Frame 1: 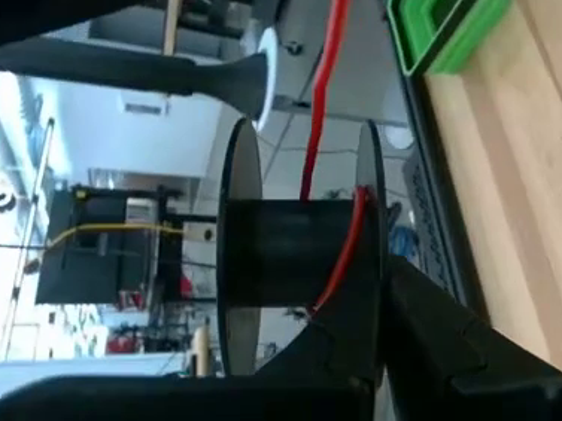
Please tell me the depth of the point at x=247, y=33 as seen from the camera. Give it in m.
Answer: Roughly 3.28m.
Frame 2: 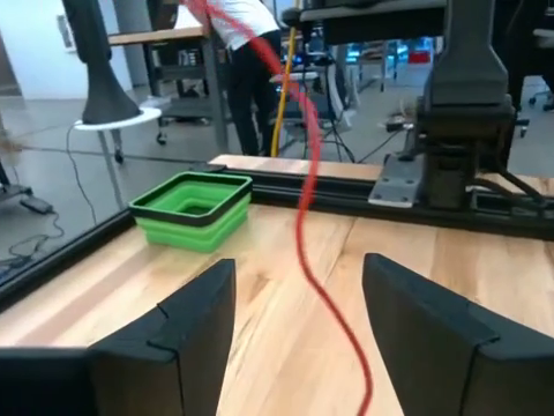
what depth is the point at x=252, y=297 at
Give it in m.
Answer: Roughly 0.34m.
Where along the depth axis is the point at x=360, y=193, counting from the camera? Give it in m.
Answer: Roughly 0.49m.
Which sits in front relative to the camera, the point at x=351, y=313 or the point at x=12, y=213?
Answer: The point at x=351, y=313.
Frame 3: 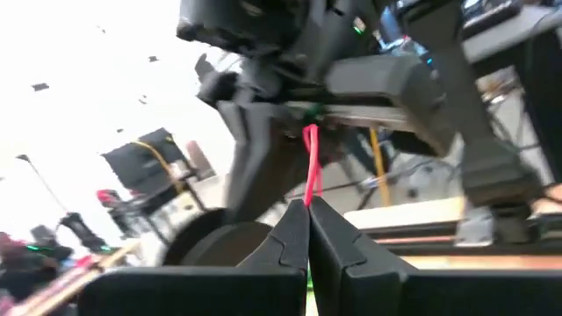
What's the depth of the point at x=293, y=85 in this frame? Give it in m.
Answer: Roughly 0.15m.
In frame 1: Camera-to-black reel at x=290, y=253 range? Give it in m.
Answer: Roughly 0.12m.
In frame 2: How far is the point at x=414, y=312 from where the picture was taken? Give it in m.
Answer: Roughly 0.08m.
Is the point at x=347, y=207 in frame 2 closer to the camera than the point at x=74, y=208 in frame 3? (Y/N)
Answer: Y.
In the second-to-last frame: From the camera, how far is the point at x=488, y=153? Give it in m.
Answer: Roughly 0.40m.
